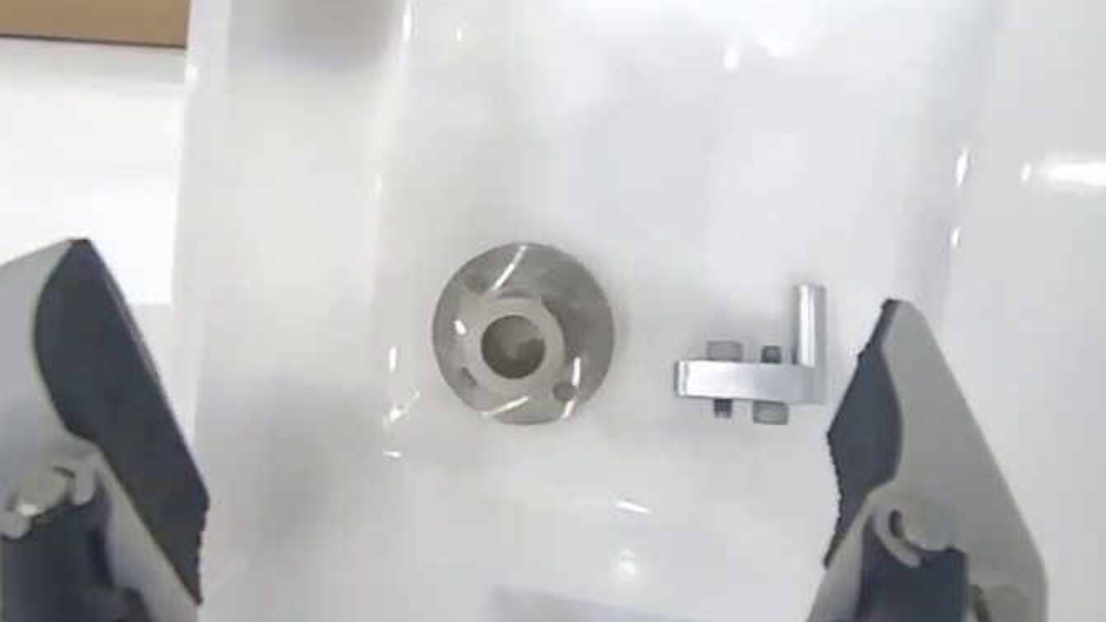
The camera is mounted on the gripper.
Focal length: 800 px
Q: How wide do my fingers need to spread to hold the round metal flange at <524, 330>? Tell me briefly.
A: Approximately 5.5 cm.
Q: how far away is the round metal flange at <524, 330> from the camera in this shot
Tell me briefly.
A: The round metal flange at <524, 330> sits about 23.8 cm away.
